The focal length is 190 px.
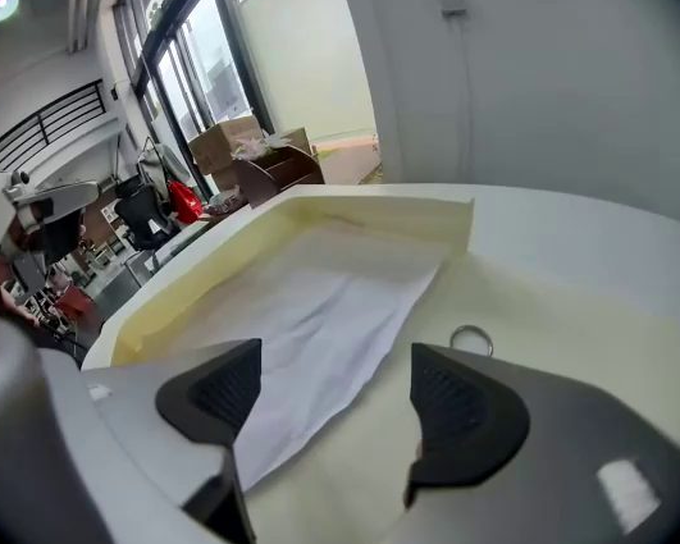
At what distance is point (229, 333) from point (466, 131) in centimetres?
90.9

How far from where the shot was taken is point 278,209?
0.20 m

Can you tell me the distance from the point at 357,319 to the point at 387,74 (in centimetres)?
86.9

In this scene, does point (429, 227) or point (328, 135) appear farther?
point (328, 135)

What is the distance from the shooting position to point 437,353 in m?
0.07

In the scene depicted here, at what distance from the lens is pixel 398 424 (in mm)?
96

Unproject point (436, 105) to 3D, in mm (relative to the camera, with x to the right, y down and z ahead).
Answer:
(367, -611, 527)

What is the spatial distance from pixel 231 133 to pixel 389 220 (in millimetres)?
802

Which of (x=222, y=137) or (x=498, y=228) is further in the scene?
(x=222, y=137)

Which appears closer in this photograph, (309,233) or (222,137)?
(309,233)

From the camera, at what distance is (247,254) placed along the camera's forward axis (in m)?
0.19

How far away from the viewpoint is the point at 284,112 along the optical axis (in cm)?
108.4

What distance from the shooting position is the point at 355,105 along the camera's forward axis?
2.930 feet

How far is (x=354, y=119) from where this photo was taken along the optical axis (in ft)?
3.16

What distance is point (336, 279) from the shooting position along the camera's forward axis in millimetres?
183

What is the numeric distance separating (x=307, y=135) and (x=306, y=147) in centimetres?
32.1

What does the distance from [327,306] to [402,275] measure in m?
0.07

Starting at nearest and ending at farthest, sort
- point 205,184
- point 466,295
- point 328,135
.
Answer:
point 466,295, point 328,135, point 205,184

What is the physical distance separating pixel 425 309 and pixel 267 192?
299mm

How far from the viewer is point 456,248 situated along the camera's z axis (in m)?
0.17

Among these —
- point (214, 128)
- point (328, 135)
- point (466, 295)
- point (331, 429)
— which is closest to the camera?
point (331, 429)

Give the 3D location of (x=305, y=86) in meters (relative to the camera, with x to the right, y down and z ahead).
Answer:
(-0.217, -1.169, 0.896)

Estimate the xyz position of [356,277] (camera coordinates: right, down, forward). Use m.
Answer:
(0.016, 0.005, 0.183)
